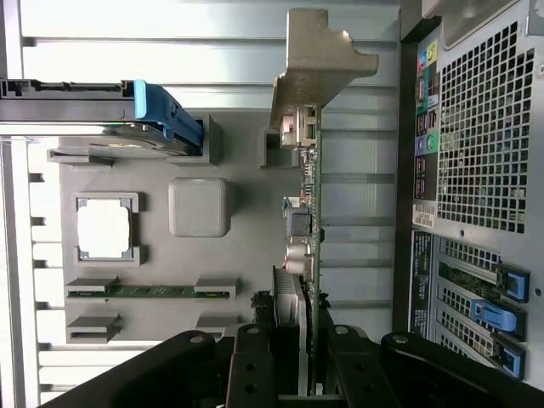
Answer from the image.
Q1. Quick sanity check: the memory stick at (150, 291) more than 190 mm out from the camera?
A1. yes

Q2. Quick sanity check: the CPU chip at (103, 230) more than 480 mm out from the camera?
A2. no

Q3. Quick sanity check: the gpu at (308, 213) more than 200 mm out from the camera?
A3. no

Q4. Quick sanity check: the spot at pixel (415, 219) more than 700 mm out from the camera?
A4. no

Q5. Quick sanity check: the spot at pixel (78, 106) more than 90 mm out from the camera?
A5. yes

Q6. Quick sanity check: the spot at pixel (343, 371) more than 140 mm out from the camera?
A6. no

